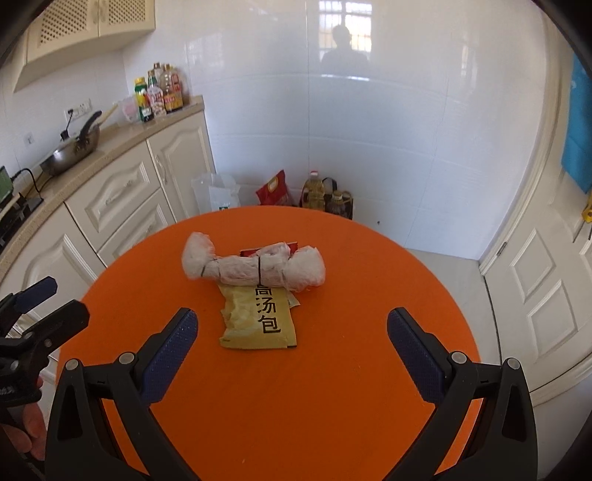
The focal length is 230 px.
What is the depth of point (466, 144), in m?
0.721
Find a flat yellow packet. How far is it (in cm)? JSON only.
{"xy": [258, 322], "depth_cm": 21.6}
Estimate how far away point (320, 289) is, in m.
0.257
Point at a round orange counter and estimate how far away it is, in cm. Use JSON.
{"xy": [333, 388], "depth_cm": 17.7}
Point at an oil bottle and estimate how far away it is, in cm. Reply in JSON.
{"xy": [315, 192], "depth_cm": 102.8}
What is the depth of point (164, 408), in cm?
15.3
